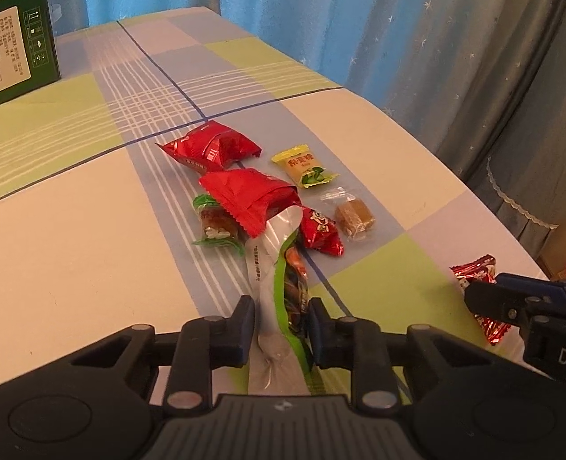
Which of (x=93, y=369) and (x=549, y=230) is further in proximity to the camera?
(x=549, y=230)

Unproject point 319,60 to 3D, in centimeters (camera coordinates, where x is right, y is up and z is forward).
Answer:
(8.8, 40.6, 72.2)

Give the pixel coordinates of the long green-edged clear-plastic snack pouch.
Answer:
[276,294]

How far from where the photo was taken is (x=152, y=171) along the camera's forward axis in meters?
0.227

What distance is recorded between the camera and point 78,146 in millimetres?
233

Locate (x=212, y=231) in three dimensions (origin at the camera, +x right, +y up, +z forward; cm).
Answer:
(-4.0, -0.1, 18.5)

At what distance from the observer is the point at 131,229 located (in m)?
0.194

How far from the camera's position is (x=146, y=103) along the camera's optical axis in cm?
27.8

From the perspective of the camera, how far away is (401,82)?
2.883ft

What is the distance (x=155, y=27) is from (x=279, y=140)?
0.345 metres

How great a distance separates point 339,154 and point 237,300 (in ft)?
0.499

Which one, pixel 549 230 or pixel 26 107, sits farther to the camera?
pixel 549 230

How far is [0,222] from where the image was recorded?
0.580 feet

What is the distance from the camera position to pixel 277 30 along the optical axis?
670 mm

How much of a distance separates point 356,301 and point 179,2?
25.95 inches

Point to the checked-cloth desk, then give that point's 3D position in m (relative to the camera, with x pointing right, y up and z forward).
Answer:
(68, 227), at (-0.141, 0.001, 0.186)

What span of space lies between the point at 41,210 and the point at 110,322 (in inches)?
4.19

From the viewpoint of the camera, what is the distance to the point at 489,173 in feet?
3.282

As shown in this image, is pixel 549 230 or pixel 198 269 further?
pixel 549 230
